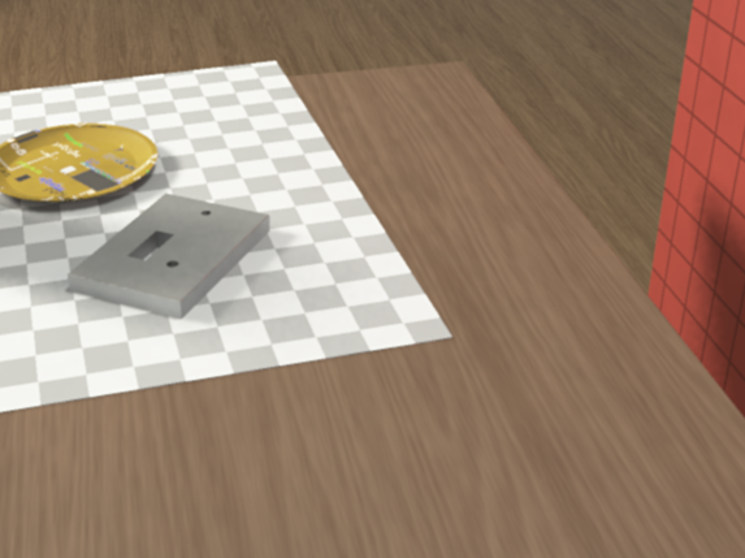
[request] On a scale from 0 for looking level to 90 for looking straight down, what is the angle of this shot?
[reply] 32 deg.
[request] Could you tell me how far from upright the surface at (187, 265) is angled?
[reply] 90 deg.
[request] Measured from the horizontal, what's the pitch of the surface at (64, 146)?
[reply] 2 deg.
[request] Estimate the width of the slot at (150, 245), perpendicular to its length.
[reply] 1.4 cm.
